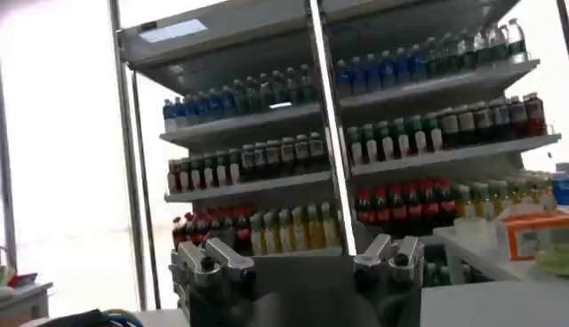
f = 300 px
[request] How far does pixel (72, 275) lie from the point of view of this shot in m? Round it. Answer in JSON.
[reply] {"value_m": 2.4}
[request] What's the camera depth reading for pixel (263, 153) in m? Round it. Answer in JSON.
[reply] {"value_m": 1.5}
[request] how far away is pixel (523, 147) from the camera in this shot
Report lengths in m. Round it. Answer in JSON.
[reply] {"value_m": 1.3}
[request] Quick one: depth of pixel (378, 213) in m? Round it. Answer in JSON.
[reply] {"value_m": 1.4}
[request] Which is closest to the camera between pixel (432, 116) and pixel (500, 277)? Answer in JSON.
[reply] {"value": "pixel (500, 277)"}
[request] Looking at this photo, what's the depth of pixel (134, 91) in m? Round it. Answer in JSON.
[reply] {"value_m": 1.5}
